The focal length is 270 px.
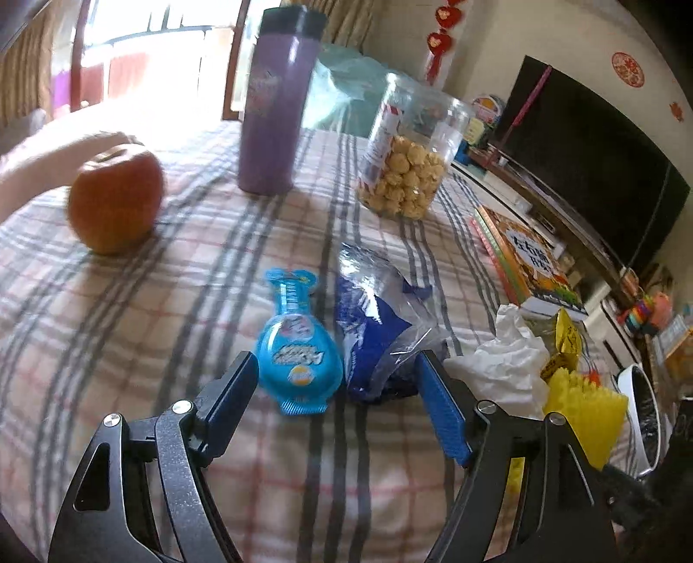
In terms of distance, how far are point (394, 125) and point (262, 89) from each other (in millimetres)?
129

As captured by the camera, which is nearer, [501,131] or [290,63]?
[290,63]

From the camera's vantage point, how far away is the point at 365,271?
0.15 m

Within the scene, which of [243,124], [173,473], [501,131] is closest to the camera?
[173,473]

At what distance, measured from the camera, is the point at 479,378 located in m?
0.12

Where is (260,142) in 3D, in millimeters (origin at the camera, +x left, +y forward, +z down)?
(68, 218, -134)

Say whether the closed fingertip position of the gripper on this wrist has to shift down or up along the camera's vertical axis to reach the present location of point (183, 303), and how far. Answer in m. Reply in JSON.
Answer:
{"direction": "up", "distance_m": 0.023}

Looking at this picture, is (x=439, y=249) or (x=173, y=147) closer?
(x=439, y=249)

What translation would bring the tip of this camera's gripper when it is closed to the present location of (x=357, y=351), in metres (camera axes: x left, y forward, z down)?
(-0.012, -0.008, -0.004)

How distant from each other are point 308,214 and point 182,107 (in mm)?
3384

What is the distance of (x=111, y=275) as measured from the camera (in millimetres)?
147

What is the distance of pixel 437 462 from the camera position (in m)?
0.12

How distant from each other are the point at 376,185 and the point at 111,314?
264 millimetres

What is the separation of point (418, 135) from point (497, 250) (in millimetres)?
164

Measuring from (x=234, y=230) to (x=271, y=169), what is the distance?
0.08 meters

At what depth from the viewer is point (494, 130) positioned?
46.21 inches

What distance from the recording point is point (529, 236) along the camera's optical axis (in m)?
0.32

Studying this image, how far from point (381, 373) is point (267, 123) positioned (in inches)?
8.75

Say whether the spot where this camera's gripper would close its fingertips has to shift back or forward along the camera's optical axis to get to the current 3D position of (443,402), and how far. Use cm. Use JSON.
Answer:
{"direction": "back", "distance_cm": 4.9}

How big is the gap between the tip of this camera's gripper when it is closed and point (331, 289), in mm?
68

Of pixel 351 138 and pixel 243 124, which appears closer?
pixel 243 124

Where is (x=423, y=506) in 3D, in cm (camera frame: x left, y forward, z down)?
(-4.7, 9.7, 11.5)

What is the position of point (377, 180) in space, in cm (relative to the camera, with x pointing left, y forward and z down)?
(-4.6, 26.2, -10.9)

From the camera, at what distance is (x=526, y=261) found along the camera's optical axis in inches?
10.26

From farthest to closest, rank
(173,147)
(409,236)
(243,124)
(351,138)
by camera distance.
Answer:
(351,138) > (173,147) > (409,236) > (243,124)

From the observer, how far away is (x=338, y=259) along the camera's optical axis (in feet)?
0.70

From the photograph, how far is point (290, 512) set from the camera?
8.6 centimetres
